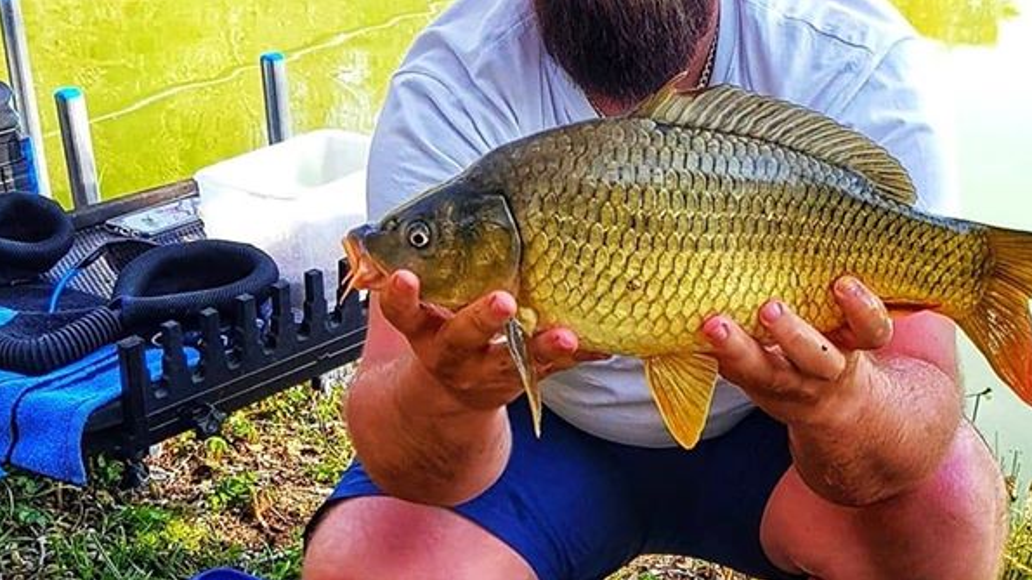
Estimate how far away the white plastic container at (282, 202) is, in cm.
250.4
